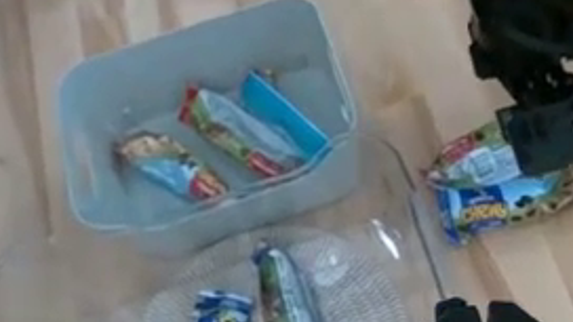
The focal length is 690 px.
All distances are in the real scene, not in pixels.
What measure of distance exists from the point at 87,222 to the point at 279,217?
12.7 centimetres

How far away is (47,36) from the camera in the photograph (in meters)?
0.672

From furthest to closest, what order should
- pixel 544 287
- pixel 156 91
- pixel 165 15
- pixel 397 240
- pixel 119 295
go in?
pixel 165 15, pixel 156 91, pixel 119 295, pixel 397 240, pixel 544 287

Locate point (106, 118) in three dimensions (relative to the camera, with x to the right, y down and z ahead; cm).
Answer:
(-13.3, -3.1, 56.9)

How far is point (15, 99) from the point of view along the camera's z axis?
0.644 metres

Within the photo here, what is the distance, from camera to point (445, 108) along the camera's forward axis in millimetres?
537

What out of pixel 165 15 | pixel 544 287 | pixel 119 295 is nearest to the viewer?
pixel 544 287

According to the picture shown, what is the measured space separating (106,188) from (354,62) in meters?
0.216

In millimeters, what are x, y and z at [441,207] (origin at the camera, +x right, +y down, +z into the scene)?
(110, 32, 478)

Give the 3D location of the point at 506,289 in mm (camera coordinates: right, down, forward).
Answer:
(152, 89, 456)

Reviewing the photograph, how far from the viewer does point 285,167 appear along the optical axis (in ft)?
1.690

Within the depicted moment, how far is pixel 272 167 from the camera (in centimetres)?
52.1

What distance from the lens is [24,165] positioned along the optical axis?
608mm

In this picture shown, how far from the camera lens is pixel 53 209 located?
0.580 m

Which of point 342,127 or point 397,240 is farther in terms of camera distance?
point 342,127

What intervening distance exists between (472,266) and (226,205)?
0.175 metres

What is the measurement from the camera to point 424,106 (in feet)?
1.781

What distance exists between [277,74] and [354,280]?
0.189 m

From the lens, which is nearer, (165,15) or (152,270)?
(152,270)

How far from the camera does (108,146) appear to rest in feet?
1.859

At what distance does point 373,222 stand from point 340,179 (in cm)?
4.2

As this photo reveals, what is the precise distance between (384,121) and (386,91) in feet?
0.091

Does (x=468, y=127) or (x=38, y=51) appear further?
(x=38, y=51)
